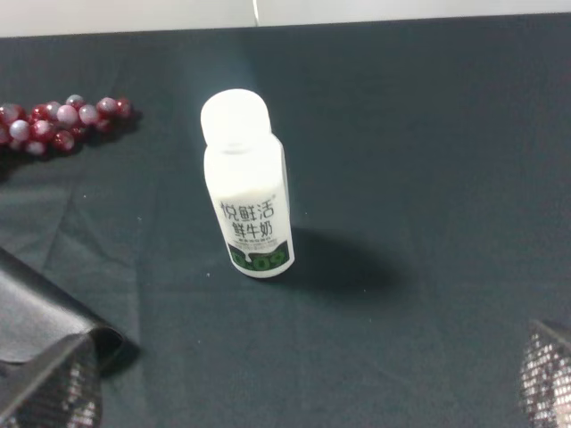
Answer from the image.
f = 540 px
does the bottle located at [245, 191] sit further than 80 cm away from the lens No.
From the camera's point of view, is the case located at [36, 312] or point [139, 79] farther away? Point [139, 79].
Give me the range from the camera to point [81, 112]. 52.1 cm.
